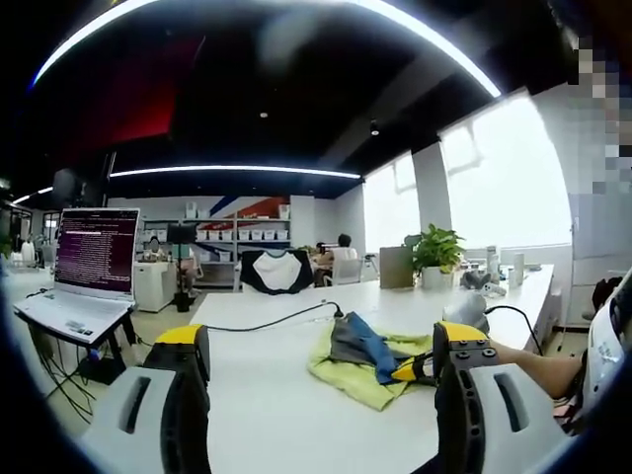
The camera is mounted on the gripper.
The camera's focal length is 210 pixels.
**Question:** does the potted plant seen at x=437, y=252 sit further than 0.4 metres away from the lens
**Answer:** Yes

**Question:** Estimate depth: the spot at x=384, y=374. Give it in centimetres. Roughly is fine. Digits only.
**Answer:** 30

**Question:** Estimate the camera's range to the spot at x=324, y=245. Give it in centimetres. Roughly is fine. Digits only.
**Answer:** 391

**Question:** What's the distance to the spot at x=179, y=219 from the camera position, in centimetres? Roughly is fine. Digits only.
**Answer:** 455

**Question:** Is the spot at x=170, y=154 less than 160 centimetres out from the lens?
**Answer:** No

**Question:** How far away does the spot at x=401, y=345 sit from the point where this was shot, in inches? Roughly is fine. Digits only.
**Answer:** 17

